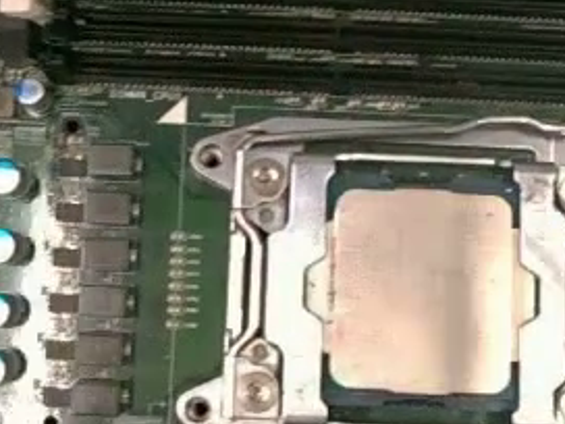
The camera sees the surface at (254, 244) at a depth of 18.2 cm.
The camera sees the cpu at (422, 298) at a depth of 17.8 cm.
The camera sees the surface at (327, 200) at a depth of 18.3 cm.
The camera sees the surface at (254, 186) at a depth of 18.4 cm.
